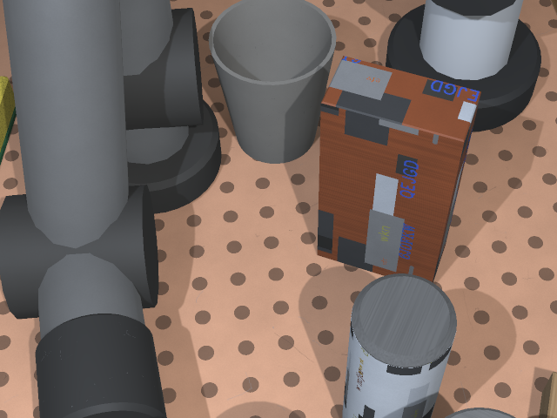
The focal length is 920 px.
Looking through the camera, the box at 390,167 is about 52.8 centimetres away.
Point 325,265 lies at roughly 63.1 centimetres from the camera.
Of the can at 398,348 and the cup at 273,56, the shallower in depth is the can.
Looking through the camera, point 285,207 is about 66.0 centimetres away.
